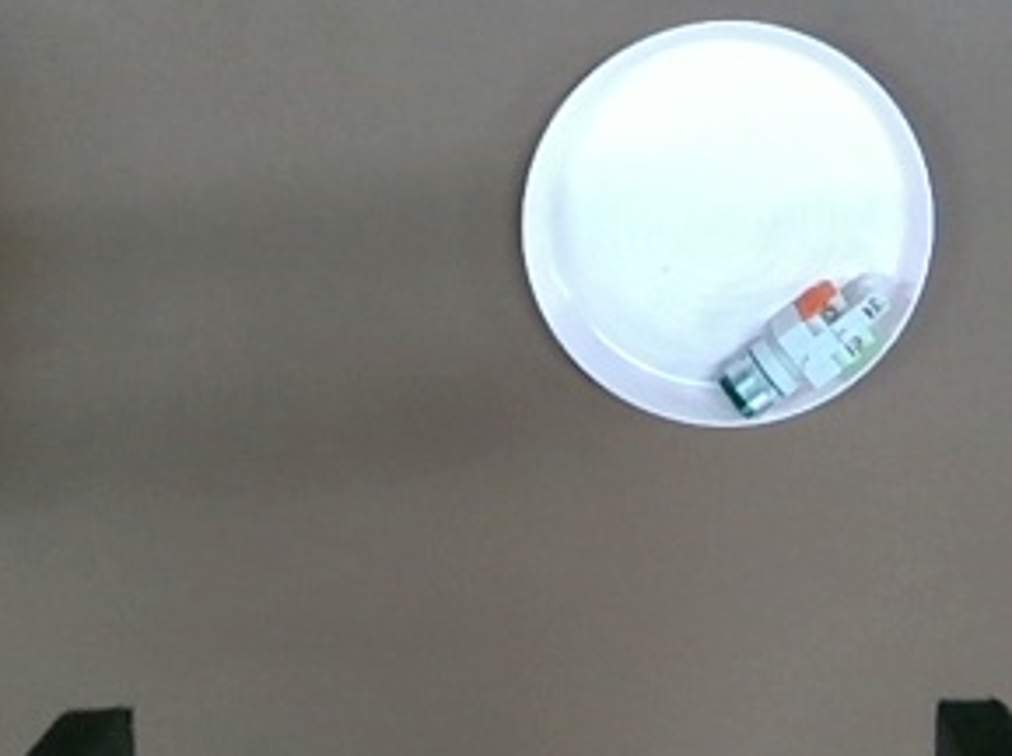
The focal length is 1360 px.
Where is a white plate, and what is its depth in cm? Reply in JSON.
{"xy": [726, 169], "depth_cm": 61.7}
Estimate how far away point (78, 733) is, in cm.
14.1
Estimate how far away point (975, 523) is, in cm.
64.9
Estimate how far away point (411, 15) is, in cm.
61.3
